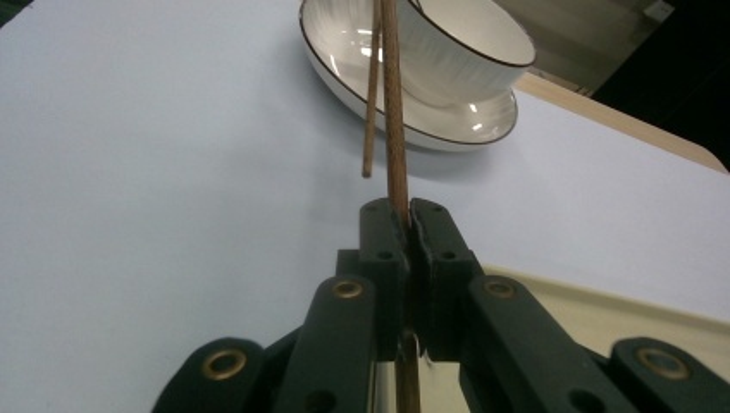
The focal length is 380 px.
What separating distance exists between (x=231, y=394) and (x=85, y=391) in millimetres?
113

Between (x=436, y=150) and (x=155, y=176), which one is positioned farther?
(x=436, y=150)

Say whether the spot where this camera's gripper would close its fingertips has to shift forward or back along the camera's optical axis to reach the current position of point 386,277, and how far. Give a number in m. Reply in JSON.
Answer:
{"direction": "back", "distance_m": 0.037}

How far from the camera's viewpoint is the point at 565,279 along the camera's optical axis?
0.247 metres

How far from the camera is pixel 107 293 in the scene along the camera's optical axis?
143 millimetres

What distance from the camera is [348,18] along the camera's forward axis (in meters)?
0.307

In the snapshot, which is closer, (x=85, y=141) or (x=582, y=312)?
(x=85, y=141)

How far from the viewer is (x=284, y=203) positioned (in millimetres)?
197

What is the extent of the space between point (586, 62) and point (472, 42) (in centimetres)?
163.8

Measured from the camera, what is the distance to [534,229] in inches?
10.41

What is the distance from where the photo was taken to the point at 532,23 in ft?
4.835

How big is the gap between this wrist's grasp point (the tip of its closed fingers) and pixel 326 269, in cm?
8.0

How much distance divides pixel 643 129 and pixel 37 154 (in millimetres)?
652

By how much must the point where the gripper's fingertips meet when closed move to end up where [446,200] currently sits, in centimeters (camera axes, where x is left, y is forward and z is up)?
(-4.4, 13.3, 1.2)

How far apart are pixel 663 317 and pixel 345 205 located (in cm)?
23.8

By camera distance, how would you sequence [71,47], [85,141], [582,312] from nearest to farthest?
[85,141] → [71,47] → [582,312]

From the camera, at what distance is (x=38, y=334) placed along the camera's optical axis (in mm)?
128

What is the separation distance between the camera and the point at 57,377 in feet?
0.407

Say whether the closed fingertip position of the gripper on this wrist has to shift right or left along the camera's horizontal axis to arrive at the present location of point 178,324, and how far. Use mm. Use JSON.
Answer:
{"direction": "left", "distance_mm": 83}

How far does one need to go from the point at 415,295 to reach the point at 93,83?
0.207 metres

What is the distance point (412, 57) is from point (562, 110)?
0.233m

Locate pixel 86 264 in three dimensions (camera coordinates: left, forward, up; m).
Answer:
(0.110, 0.146, -0.023)

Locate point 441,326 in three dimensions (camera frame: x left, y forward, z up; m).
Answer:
(-0.016, 0.078, -0.025)

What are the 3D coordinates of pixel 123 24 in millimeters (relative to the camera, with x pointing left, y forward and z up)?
(149, 228, 112)

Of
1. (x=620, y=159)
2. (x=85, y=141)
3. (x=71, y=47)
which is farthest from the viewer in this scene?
(x=620, y=159)

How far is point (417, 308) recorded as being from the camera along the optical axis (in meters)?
0.086

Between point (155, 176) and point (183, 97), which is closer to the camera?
point (155, 176)
